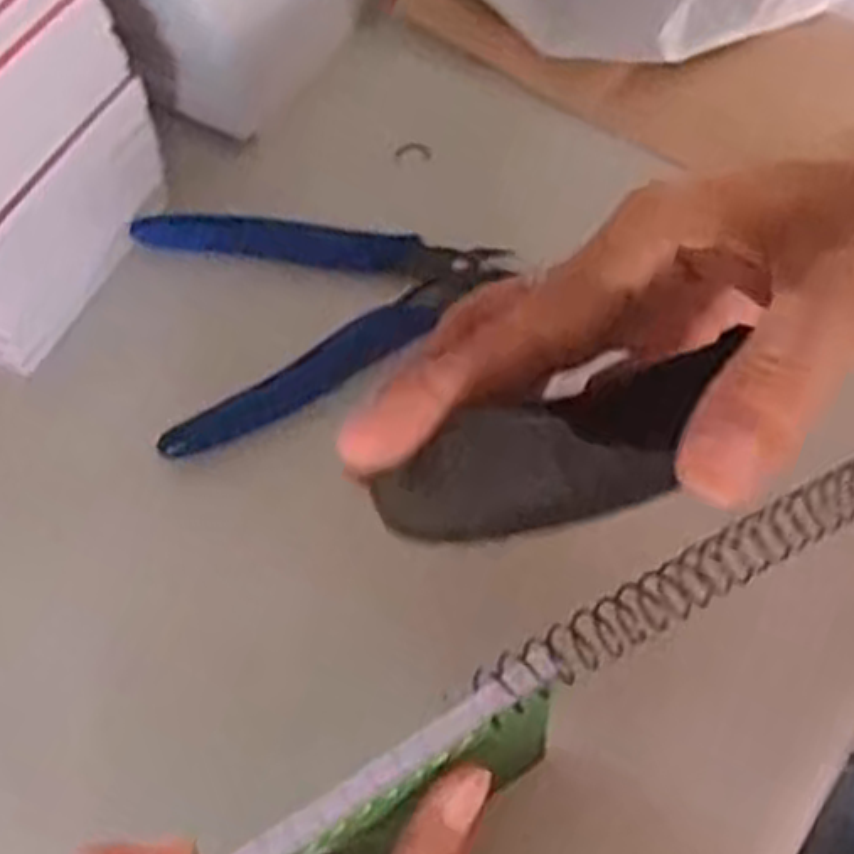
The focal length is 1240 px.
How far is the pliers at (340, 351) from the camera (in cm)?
40.4
